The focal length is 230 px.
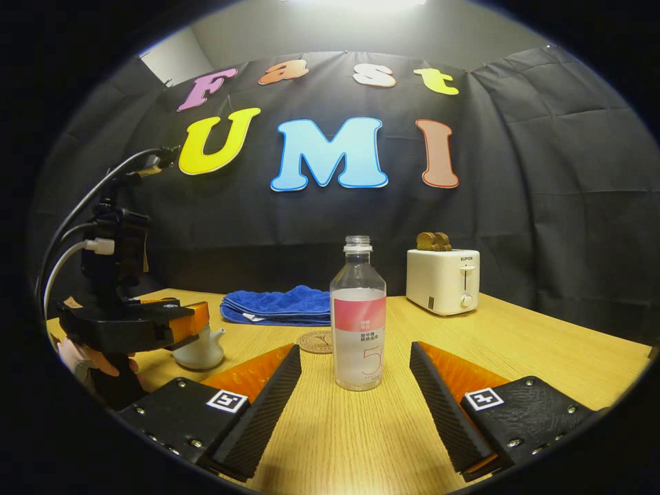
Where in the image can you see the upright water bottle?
(358, 322)

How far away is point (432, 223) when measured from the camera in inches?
24.45

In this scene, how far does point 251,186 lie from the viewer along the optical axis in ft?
2.08

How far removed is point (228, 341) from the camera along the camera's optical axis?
333 millimetres

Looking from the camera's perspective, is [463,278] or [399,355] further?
[463,278]

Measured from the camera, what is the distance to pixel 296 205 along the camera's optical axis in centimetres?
62.9

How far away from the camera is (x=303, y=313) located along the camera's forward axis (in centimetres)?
43.1

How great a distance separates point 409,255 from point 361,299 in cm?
44.0

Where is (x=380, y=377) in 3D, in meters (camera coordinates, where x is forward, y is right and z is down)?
(0.210, 0.054, 0.171)

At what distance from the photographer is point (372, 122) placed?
61.8 cm

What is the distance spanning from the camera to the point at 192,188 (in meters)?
0.64

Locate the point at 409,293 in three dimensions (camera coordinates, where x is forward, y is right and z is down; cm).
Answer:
(57.7, 22.0, 14.5)

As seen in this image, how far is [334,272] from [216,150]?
2.038 ft

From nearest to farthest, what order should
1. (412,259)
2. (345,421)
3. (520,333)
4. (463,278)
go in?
(345,421) < (520,333) < (463,278) < (412,259)

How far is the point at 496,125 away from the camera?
0.59 meters

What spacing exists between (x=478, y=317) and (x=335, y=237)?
0.45 meters

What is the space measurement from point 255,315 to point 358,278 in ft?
1.13

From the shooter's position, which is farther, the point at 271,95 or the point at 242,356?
the point at 271,95
